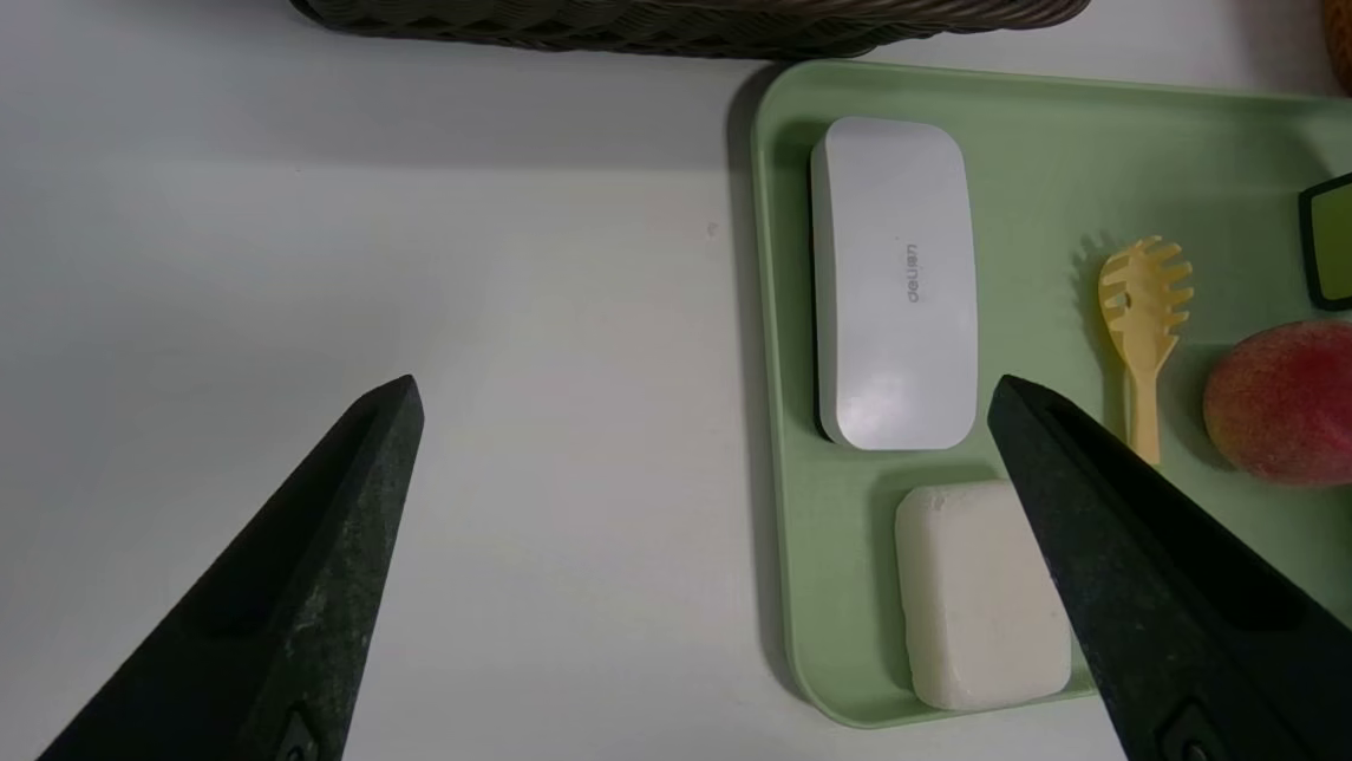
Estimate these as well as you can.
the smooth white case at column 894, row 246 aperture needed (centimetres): 6
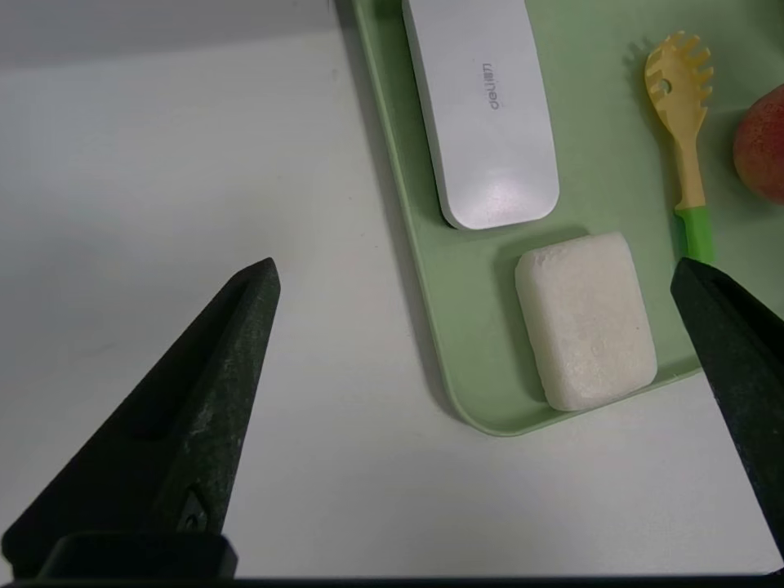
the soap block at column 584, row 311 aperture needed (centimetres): 6
